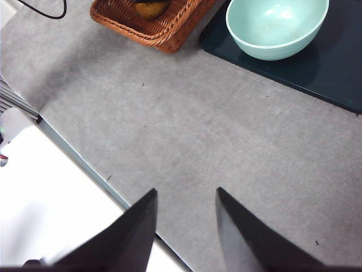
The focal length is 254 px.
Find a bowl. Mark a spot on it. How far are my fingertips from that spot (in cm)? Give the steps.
Where the fingertips would meet: at (187, 196), depth: about 12.3 cm
Bowl: at (276, 26), depth: about 37.3 cm
Forward = object depth - fingertip depth = 37.3 - 12.3 = 25.0 cm
Right of the fingertips: about 13.2 cm
Down from the fingertips: about -18.8 cm
Distance = sqrt(forward^2 + right^2 + down^2) = sqrt(25.0^2 + 13.2^2 + (-18.8)^2) = 34.0 cm
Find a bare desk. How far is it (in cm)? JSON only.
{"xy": [227, 142], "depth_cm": 33.4}
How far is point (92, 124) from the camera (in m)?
0.427
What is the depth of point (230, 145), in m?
0.330
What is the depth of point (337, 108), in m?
0.304
